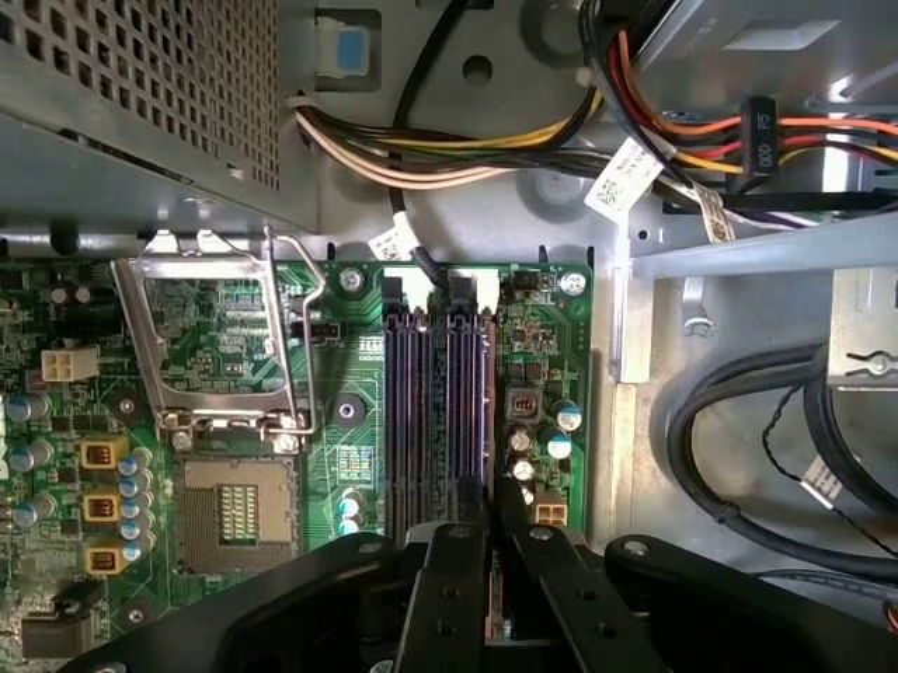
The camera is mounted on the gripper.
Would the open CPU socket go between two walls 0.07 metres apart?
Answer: yes
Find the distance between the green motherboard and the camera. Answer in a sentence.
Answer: The green motherboard is at a depth of 0.187 metres.
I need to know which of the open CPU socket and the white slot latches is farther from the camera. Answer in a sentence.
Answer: In this photo, of the open CPU socket and the white slot latches, the more distant one is the open CPU socket.
